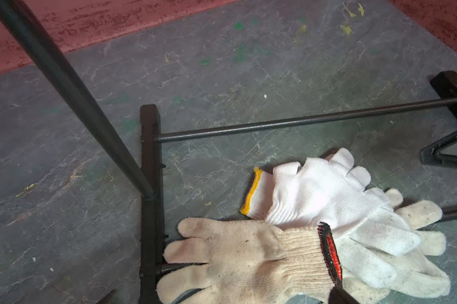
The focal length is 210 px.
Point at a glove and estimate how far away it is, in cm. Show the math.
Position in the image: (265, 263)
Edges: (164, 276), (333, 284)
Span in the image = sqrt((333 - 164)**2 + (284 - 276)**2) = 169 px
Physical span ~ 18.7 cm
Distance = focal length * physical span / span in the image = 210 * 18.7 / 169 = 23.2 cm
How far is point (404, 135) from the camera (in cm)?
36.6
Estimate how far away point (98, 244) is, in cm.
28.1
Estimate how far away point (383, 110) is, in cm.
37.8
